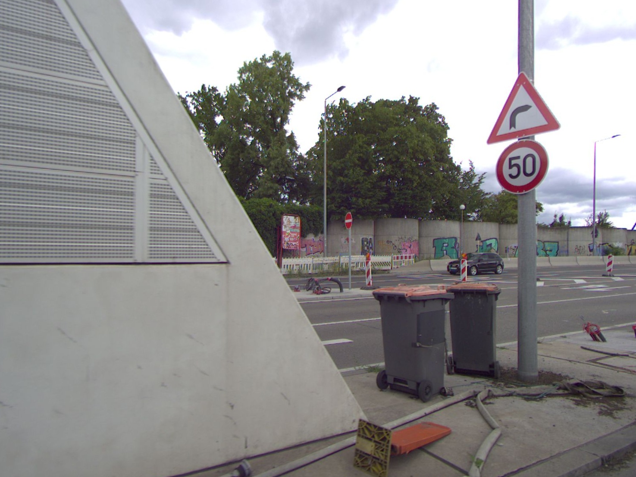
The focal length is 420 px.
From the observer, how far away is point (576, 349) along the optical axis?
651 centimetres

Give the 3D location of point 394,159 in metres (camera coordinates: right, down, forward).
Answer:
(6.39, -6.35, 36.31)

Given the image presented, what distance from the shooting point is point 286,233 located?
33276 mm

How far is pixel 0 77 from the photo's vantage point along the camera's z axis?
83.4 inches

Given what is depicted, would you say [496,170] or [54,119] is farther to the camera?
[496,170]

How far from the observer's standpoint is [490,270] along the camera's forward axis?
30.1 metres

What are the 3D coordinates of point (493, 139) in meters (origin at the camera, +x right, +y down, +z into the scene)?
(2.09, -1.13, 5.25)

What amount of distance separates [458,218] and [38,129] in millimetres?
44205

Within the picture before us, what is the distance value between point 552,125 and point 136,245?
4433 mm

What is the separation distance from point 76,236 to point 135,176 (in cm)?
48

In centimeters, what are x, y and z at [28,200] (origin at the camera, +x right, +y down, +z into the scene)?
(-157, -20, 221)

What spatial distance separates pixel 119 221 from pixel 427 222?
131 ft

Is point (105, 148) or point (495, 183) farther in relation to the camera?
point (495, 183)

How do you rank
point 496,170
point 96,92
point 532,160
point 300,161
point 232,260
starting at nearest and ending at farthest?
point 96,92, point 232,260, point 532,160, point 496,170, point 300,161

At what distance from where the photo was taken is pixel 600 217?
167 ft

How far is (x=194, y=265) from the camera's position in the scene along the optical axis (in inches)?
106

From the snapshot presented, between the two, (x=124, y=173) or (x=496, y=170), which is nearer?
(x=124, y=173)

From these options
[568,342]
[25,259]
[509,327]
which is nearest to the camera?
[25,259]

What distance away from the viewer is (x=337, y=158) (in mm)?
36844

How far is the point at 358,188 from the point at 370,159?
3.24 meters

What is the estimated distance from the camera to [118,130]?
8.01 ft

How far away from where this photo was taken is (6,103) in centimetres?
216

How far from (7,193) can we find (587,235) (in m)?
55.2
